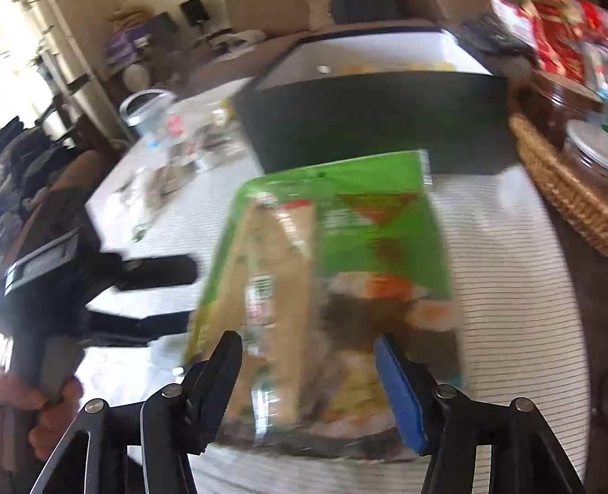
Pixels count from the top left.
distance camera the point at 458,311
7.1 inches

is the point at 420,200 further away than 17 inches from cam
no

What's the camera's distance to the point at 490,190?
9.5 inches

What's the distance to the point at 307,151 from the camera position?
12.2 inches

